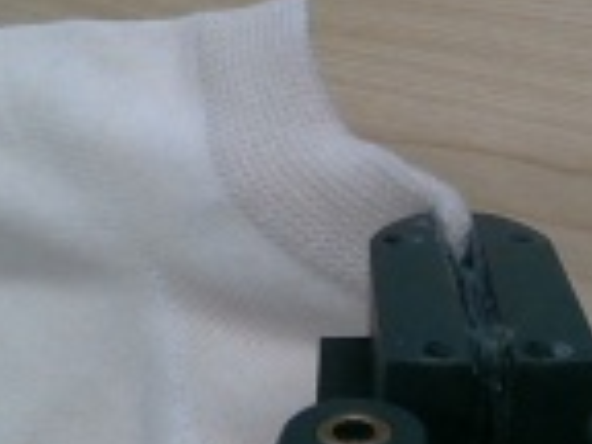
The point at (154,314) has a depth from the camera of 144 mm.
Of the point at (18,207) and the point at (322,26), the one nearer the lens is the point at (18,207).
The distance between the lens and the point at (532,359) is 74 mm.
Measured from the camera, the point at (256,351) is 136 mm away.
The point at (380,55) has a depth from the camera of 242 mm.
